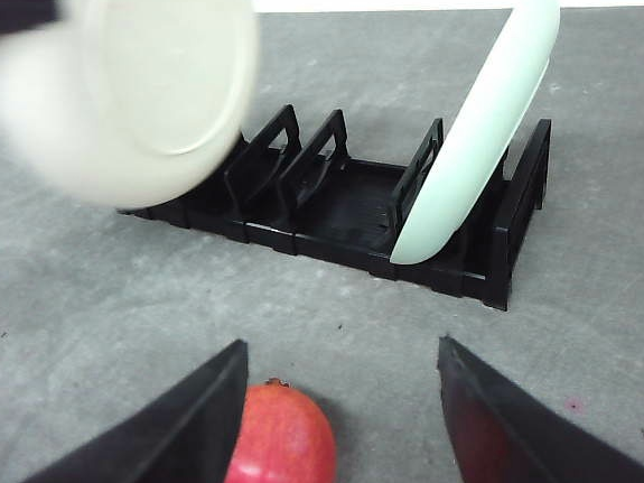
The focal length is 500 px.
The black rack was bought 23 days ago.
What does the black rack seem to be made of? It seems to be made of plastic.
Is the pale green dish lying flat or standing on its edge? It is standing on its edge, leaning at an angle in the rack.
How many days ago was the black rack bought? The black rack was bought 23 days ago.
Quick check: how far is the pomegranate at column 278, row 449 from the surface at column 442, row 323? Approximately 15.4 cm.
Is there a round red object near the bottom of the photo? Yes, there is.
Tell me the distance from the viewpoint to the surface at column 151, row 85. Approximately 30.9 cm.
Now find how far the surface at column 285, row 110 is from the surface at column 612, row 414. Approximately 34.1 cm.
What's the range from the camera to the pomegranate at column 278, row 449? Approximately 24.7 cm.
